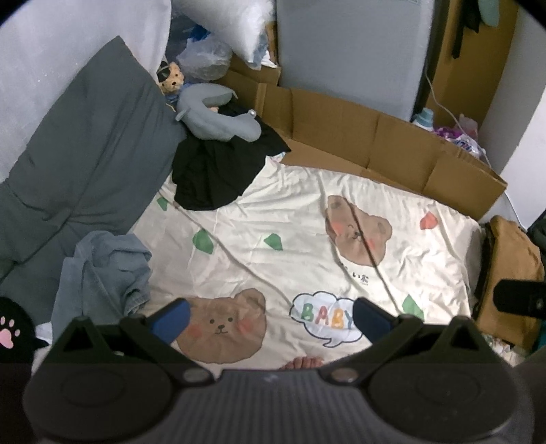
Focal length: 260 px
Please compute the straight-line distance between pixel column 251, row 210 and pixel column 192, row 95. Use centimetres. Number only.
40.7
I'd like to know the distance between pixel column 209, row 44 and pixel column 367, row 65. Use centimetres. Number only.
48.2
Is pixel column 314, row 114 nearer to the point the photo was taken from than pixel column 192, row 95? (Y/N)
N.
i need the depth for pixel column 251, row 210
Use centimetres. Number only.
65.0
